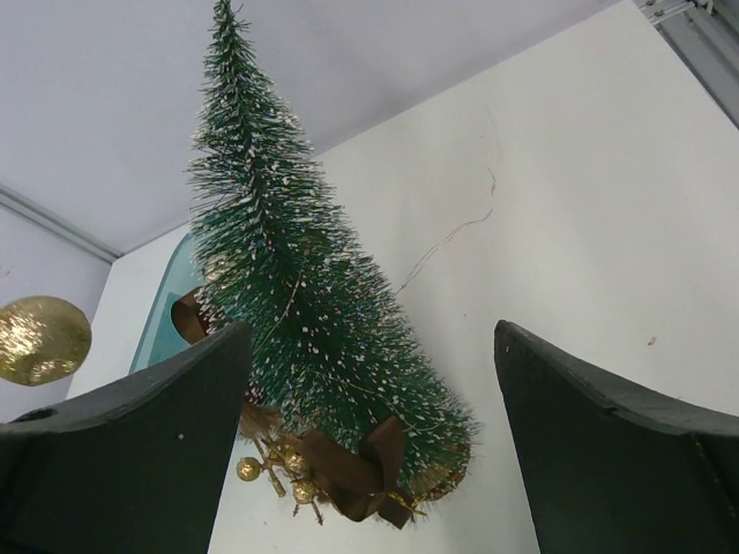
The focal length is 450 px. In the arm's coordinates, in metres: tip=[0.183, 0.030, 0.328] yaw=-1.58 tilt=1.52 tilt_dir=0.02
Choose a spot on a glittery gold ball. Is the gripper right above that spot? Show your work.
Glittery gold ball: at (304, 489)
Spot straight below the gripper: (568, 491)
Gap right in the picture ~ -0.099 m
Gap up in the picture ~ -0.024 m
Picture right, in the arm's axes = (cos(yaw), sin(yaw)) = (cos(-1.58), sin(-1.58)) = (-0.009, -1.000)
Picture up, in the arm's axes = (-sin(yaw), cos(yaw)) = (1.000, -0.009)
Move = gap right * picture right + gap up * picture up = -0.099 * (-0.009, -1.000) + (-0.024) * (1.000, -0.009) = (-0.023, 0.099) m
New position = tip + move = (0.183, 0.030) + (-0.023, 0.099) = (0.160, 0.129) m
Distance to move = sqrt((-0.023)**2 + 0.099**2) = 0.102 m
Lined up (within 0.02 m)? 0.102 >= 0.02, so no
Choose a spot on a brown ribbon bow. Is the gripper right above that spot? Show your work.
Brown ribbon bow: at (360, 484)
Spot straight below the gripper: (568, 491)
Gap right in the picture ~ -0.067 m
Gap up in the picture ~ -0.024 m
Picture right, in the arm's axes = (cos(yaw), sin(yaw)) = (cos(-1.58), sin(-1.58)) = (-0.009, -1.000)
Picture up, in the arm's axes = (-sin(yaw), cos(yaw)) = (1.000, -0.009)
Move = gap right * picture right + gap up * picture up = -0.067 * (-0.009, -1.000) + (-0.024) * (1.000, -0.009) = (-0.023, 0.067) m
New position = tip + move = (0.183, 0.030) + (-0.023, 0.067) = (0.160, 0.097) m
Distance to move = sqrt((-0.023)**2 + 0.067**2) = 0.071 m
Lined up (within 0.02 m)? 0.071 >= 0.02, so no
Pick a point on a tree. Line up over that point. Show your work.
Tree: at (340, 360)
Spot straight below the gripper: (568, 491)
Gap right in the picture ~ -0.051 m
Gap up in the picture ~ 0.025 m
Picture right, in the arm's axes = (cos(yaw), sin(yaw)) = (cos(-1.58), sin(-1.58)) = (-0.009, -1.000)
Picture up, in the arm's axes = (-sin(yaw), cos(yaw)) = (1.000, -0.009)
Move = gap right * picture right + gap up * picture up = -0.051 * (-0.009, -1.000) + 0.025 * (1.000, -0.009) = (0.025, 0.051) m
New position = tip + move = (0.183, 0.030) + (0.025, 0.051) = (0.208, 0.081) m
Distance to move = sqrt(0.025**2 + 0.051**2) = 0.057 m
Lined up before moving (within 0.02 m)? 0.057 >= 0.02, so no
